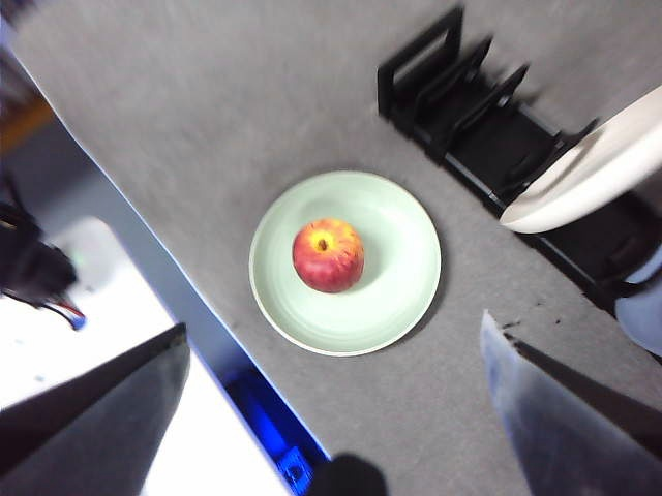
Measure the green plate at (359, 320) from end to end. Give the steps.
Physical span ≈ 19.8 cm
Opposite edges: (249, 263), (440, 263)
Span in pixels = 440 − 249 = 191 px
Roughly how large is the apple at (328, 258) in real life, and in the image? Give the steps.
Physical span ≈ 7.2 cm
Opposite edges: (328, 218), (328, 291)
Span in pixels = 291 − 218 = 73 px
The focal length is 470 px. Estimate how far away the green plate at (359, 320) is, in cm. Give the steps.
Distance from the camera = focal length × physical span ÷ span in pixels = 470 × 19.8 ÷ 191 = 48.7 cm
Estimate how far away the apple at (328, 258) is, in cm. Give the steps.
Distance from the camera = focal length × physical span ÷ span in pixels = 470 × 7.2 ÷ 73 = 46.4 cm
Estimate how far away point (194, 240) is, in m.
0.532
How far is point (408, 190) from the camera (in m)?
0.532
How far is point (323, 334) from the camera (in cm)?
47.6
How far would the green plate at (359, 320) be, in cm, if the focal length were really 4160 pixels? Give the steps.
Distance from the camera = focal length × physical span ÷ span in pixels = 4160 × 19.8 ÷ 191 = 431.2 cm
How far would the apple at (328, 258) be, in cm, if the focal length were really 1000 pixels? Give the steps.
Distance from the camera = focal length × physical span ÷ span in pixels = 1000 × 7.2 ÷ 73 = 98.6 cm
